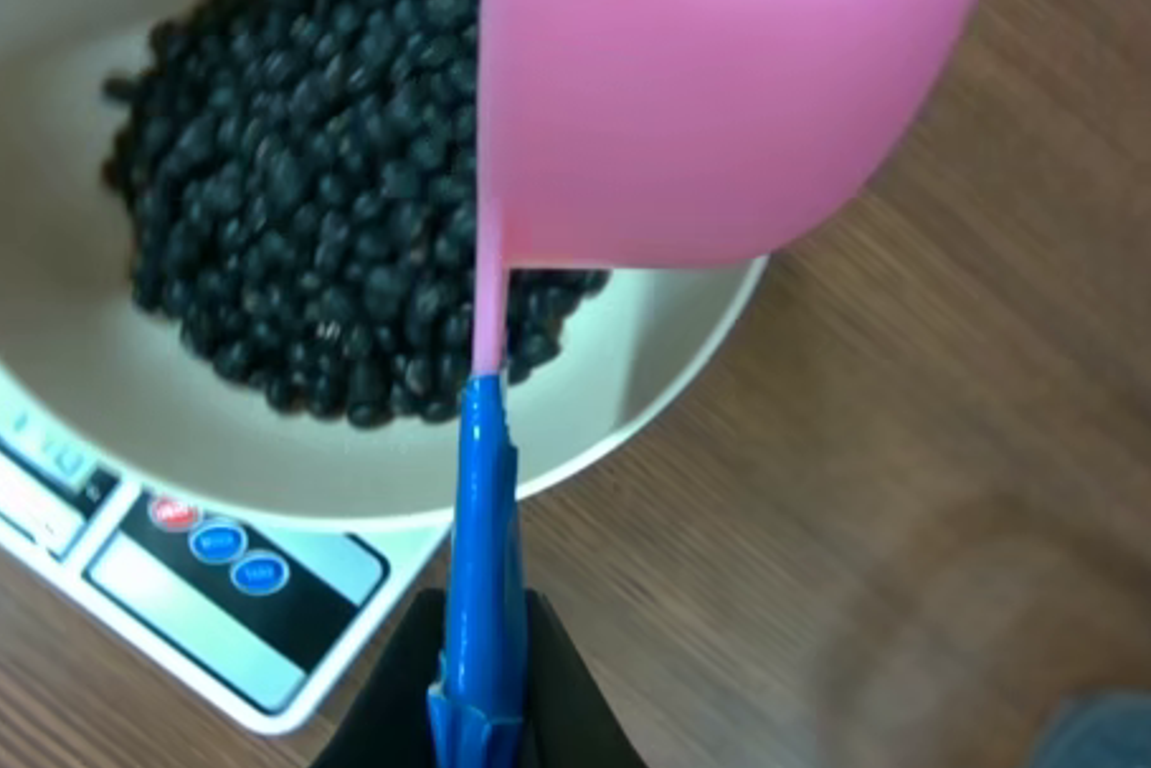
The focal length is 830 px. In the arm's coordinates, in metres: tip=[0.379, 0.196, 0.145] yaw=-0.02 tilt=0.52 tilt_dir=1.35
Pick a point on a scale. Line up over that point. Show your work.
Scale: pixel (252, 604)
Where the gripper would land: (429, 486)
Offset right in the image ≈ -0.048 m
Offset up in the image ≈ -0.030 m
Image right, in the arm's axes = (cos(yaw), sin(yaw)) = (cos(-0.02), sin(-0.02)) = (1.000, -0.020)
Image up, in the arm's axes = (-sin(yaw), cos(yaw)) = (0.020, 1.000)
Move = offset right * image right + offset up * image up = -0.048 * (1.000, -0.020) + (-0.030) * (0.020, 1.000) = (-0.049, -0.029) m
Target = tip + move = (0.379, 0.196) + (-0.049, -0.029) = (0.330, 0.167) m
Distance to move = sqrt((-0.049)^2 + (-0.029)^2) = 0.057 m
Already lined up (within 0.02 m)? 0.057 >= 0.02, so no
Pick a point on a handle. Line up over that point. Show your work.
Handle: pixel (477, 695)
Where the gripper would land: (429, 486)
Offset right in the image ≈ -0.003 m
Offset up in the image ≈ 0.003 m
Image right, in the arm's axes = (cos(yaw), sin(yaw)) = (cos(-0.02), sin(-0.02)) = (1.000, -0.020)
Image up, in the arm's axes = (-sin(yaw), cos(yaw)) = (0.020, 1.000)
Move = offset right * image right + offset up * image up = -0.003 * (1.000, -0.020) + 0.003 * (0.020, 1.000) = (-0.003, 0.003) m
Target = tip + move = (0.379, 0.196) + (-0.003, 0.003) = (0.376, 0.199) m
Distance to move = sqrt((-0.003)^2 + 0.003^2) = 0.004 m
Already lined up (within 0.02 m)? 0.004 < 0.02, so yes
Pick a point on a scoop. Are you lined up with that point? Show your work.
Scoop: pixel (726, 11)
Where the gripper would land: (429, 486)
Offset right in the image ≈ 0.021 m
Offset up in the image ≈ 0.063 m
Image right, in the arm's axes = (cos(yaw), sin(yaw)) = (cos(-0.02), sin(-0.02)) = (1.000, -0.020)
Image up, in the arm's axes = (-sin(yaw), cos(yaw)) = (0.020, 1.000)
Move = offset right * image right + offset up * image up = 0.021 * (1.000, -0.020) + 0.063 * (0.020, 1.000) = (0.022, 0.063) m
Target = tip + move = (0.379, 0.196) + (0.022, 0.063) = (0.401, 0.259) m
Distance to move = sqrt(0.022^2 + 0.063^2) = 0.067 m
Lined up (within 0.02 m)? 0.067 >= 0.02, so no
